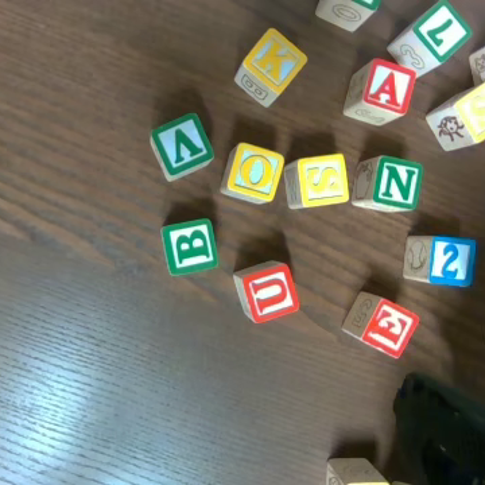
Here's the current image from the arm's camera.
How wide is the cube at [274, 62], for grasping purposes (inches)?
about 1.5 in
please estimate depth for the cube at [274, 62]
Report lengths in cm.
about 26.4 cm
